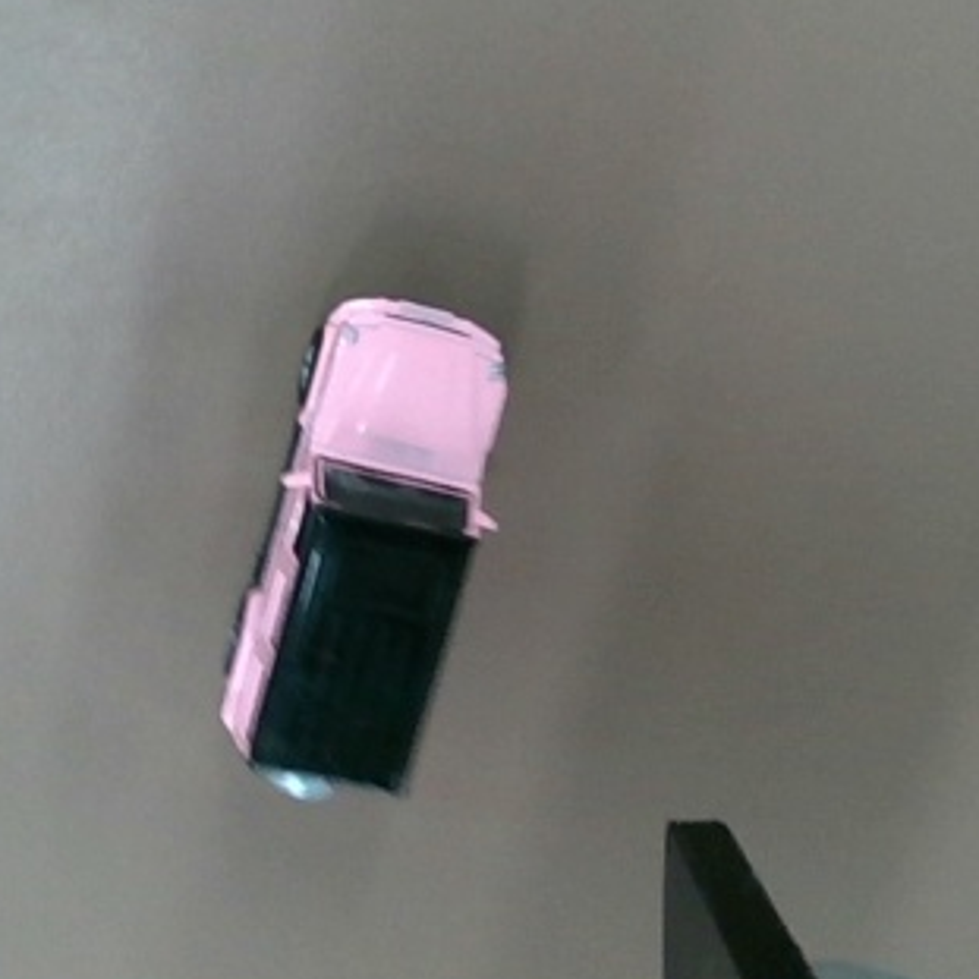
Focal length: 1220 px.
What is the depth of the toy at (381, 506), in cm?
31.7
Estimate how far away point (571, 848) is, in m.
0.37
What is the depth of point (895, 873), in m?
0.39
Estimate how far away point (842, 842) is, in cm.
38.8
